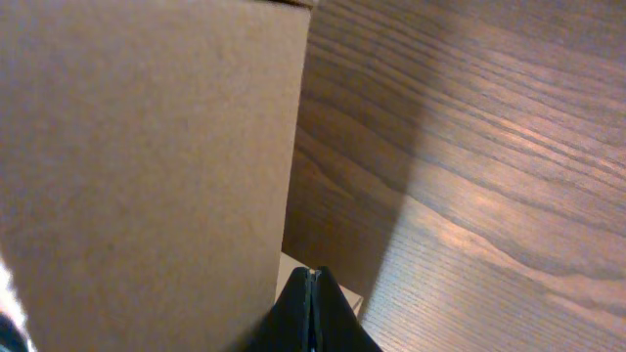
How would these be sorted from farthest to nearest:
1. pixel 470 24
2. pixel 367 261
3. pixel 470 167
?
1. pixel 367 261
2. pixel 470 167
3. pixel 470 24

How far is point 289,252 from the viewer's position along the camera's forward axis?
0.828 feet

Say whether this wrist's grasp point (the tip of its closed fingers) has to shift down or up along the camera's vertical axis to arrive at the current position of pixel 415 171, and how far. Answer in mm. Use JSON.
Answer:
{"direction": "up", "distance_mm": 37}

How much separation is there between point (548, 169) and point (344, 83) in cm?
13.1

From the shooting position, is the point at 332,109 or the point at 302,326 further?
the point at 332,109

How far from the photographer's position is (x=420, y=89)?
0.631 feet

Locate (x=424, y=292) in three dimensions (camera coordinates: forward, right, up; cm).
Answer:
(22.9, 8.3, -8.6)

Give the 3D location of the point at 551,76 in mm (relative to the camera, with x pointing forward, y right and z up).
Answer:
(171, 132, 53)

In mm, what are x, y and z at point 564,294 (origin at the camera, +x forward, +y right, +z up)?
(201, 163, -77)

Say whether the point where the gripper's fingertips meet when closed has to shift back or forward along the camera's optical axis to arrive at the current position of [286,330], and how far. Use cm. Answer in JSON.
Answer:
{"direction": "back", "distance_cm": 3.1}

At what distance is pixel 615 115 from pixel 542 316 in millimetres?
132

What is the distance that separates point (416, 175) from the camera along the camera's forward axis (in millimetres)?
207

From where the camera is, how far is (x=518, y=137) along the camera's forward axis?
0.604 feet

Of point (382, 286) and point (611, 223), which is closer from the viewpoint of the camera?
point (611, 223)

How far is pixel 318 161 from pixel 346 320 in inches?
6.36

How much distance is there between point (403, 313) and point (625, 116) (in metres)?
0.181

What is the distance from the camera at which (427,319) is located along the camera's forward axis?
0.767 feet

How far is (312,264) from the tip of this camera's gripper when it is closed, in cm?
15.9

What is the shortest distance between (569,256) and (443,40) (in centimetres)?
15.3

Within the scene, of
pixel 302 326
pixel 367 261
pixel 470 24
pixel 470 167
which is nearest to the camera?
pixel 302 326

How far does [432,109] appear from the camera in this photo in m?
0.193

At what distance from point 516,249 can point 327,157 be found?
13.6 cm

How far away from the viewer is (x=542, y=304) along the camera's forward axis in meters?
0.207

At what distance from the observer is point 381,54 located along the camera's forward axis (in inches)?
7.60

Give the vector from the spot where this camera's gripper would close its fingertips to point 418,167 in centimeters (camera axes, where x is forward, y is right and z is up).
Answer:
(11.1, 7.0, 3.9)

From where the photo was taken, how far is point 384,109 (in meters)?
0.202
